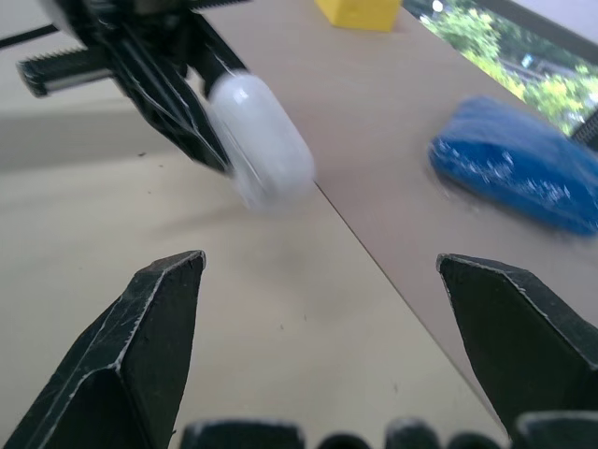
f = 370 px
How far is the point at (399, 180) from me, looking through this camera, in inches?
Approximately 13 inches.

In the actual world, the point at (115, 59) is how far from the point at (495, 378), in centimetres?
Best guess: 16 centimetres.

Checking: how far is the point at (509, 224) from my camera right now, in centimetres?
It's 33 centimetres away.

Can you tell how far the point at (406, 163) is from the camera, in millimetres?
Around 347 millimetres.

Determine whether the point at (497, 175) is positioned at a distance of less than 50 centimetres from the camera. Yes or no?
yes

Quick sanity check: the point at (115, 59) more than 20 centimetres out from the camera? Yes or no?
no

